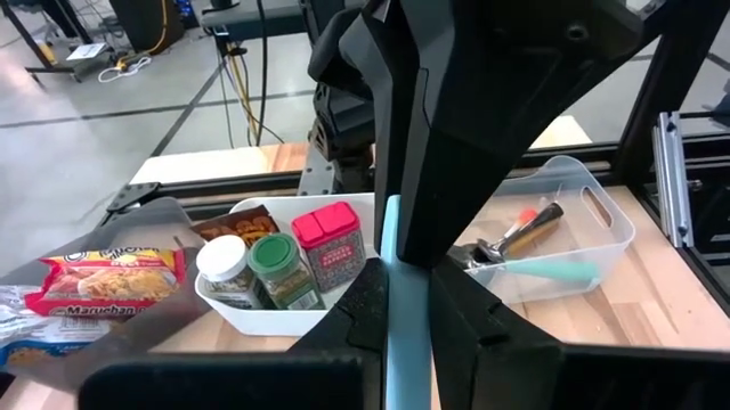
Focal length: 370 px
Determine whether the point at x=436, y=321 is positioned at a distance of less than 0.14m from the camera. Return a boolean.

true

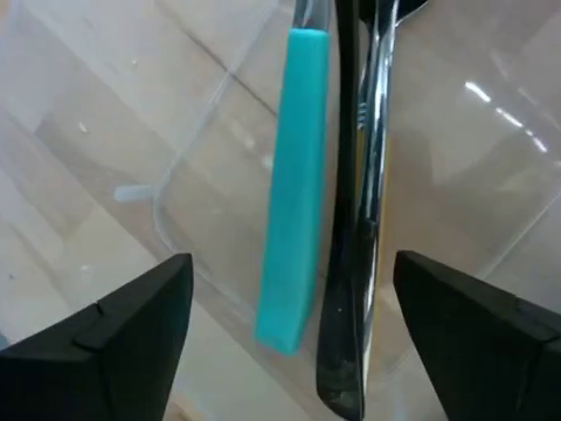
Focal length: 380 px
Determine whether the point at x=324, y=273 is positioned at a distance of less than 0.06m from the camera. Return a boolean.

false

